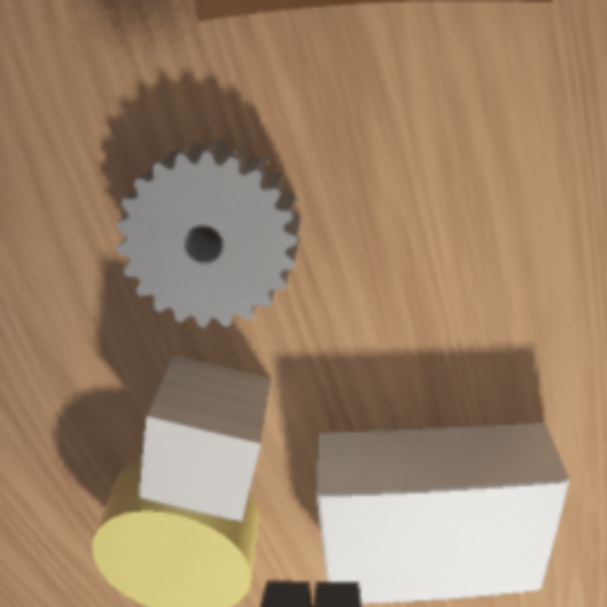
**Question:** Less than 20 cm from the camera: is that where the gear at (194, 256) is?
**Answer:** Yes.

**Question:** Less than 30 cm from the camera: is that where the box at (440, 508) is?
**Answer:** Yes.

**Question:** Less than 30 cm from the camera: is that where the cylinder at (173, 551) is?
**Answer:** Yes.

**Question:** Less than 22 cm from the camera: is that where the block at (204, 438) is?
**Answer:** Yes.

